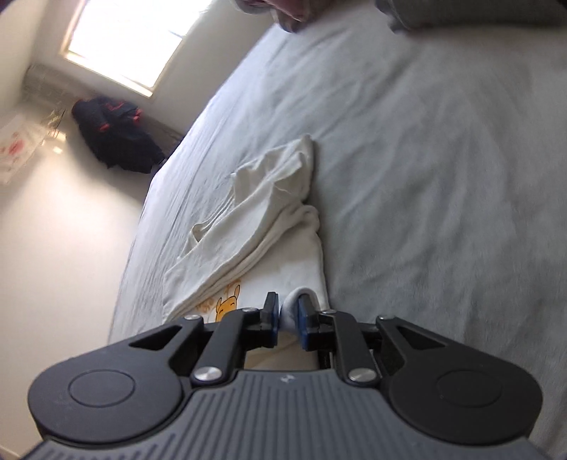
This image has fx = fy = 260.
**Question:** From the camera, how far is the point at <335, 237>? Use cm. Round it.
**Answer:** That's 20 cm.

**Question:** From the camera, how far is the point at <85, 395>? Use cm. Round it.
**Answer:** That's 4 cm.

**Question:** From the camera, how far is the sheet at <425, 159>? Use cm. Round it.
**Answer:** That's 16 cm.

